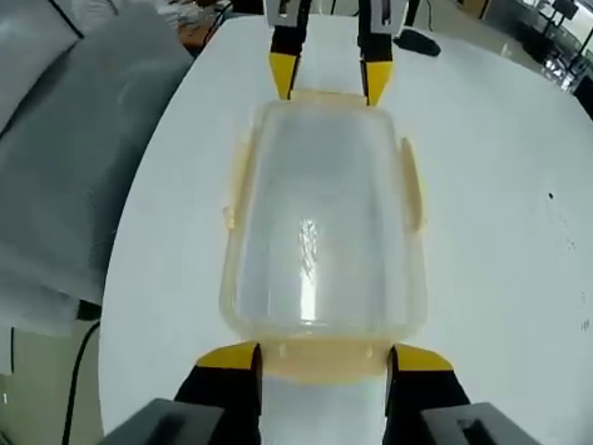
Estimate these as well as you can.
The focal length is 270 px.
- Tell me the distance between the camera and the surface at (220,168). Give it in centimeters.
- 28.3 cm
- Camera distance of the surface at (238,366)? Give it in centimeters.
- 9.2 cm
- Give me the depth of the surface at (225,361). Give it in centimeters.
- 9.5 cm
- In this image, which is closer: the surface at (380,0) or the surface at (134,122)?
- the surface at (380,0)
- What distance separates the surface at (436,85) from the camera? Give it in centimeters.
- 36.1 cm
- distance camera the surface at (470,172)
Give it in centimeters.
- 28.1 cm
